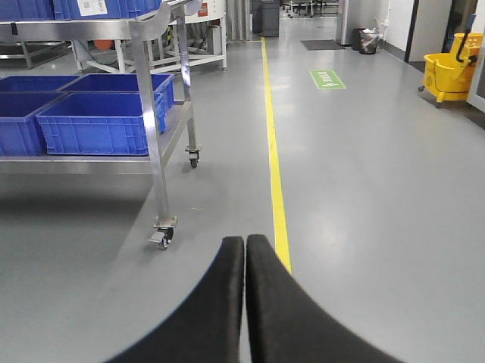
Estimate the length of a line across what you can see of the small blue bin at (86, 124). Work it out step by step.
Actual span ≈ 40.1 cm
Edge pixels: (40, 124), (143, 124)
Apparent span = 143 − 40 = 103 px
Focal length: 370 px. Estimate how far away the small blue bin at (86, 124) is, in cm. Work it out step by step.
Distance = focal length × actual span / apparent span = 370 × 40.1 / 103 = 144.0 cm
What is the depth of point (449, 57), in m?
3.00
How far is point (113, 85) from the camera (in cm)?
198.0
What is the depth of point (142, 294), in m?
1.35
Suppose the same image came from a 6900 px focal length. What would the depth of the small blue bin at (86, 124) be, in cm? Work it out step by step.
Distance = focal length × actual span / apparent span = 6900 × 40.1 / 103 = 2686.3 cm
